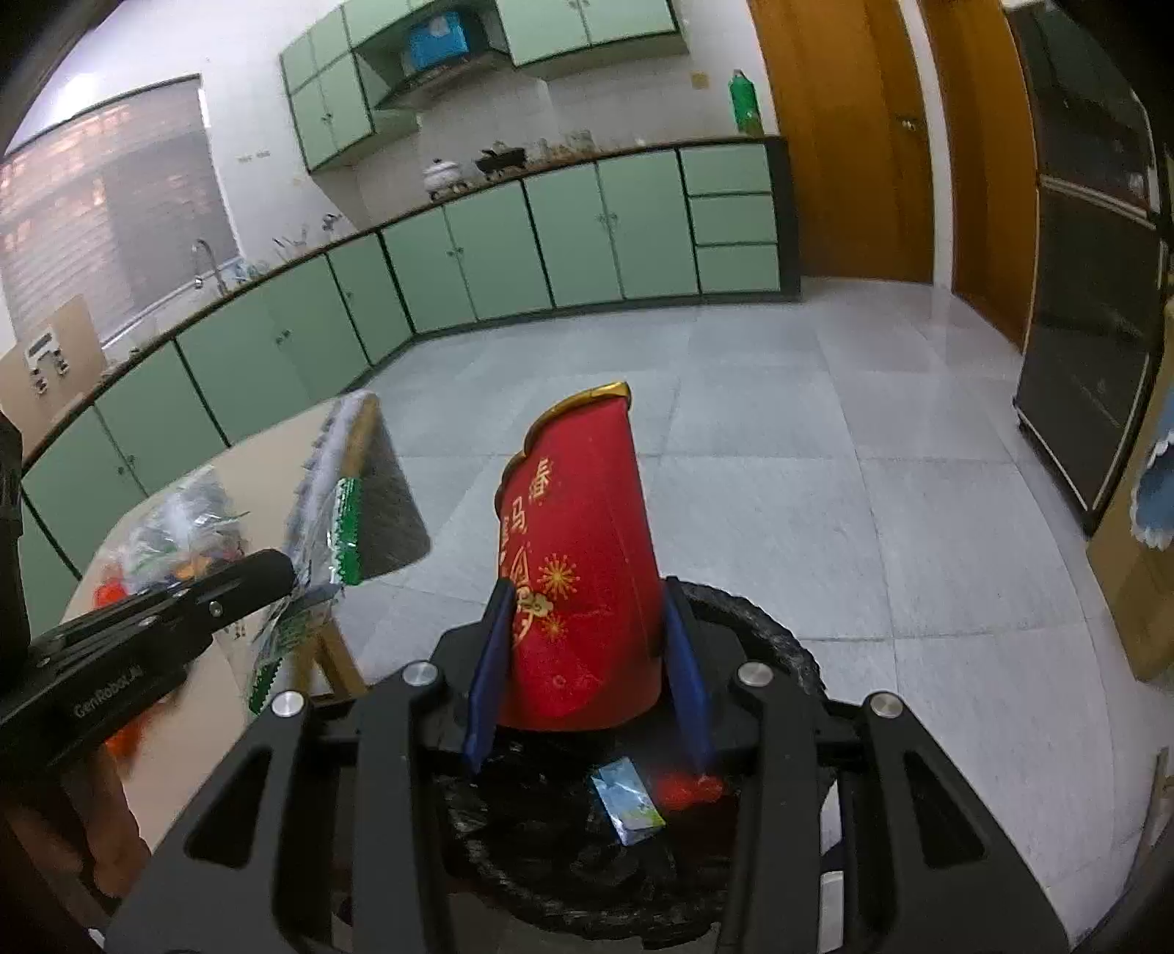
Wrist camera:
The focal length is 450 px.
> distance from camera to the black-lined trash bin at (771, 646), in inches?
13.5 in
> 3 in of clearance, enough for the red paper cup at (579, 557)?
yep
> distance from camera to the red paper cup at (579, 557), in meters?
0.101 m
